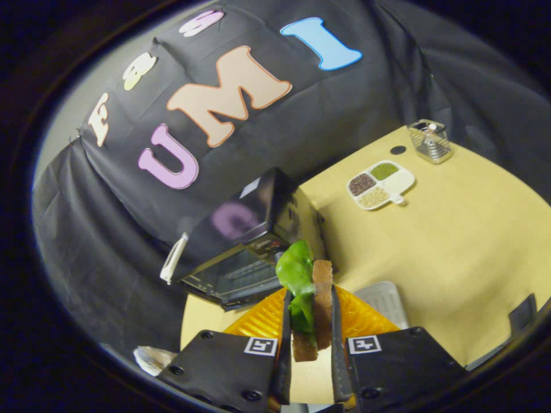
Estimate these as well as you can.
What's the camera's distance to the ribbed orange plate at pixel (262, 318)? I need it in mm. about 90 mm
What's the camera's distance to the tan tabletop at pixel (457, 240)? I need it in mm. about 194 mm
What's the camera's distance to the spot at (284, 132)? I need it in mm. about 587 mm
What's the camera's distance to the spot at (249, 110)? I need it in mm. about 541 mm
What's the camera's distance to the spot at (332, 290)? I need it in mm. about 112 mm
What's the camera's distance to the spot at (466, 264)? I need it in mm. about 160 mm
